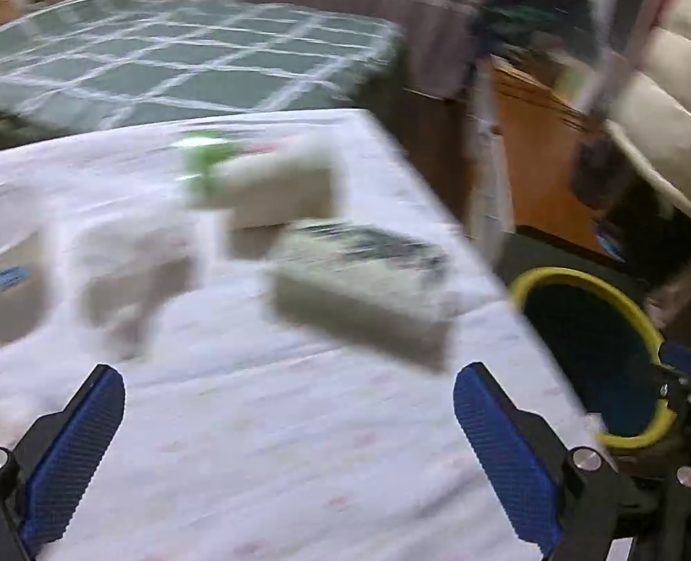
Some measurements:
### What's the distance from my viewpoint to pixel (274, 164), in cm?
30.0

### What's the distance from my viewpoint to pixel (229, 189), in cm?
29.8

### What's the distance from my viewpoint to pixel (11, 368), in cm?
20.0

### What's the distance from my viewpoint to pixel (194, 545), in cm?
16.5

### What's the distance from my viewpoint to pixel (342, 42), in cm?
144.9

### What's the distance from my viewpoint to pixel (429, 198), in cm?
41.1

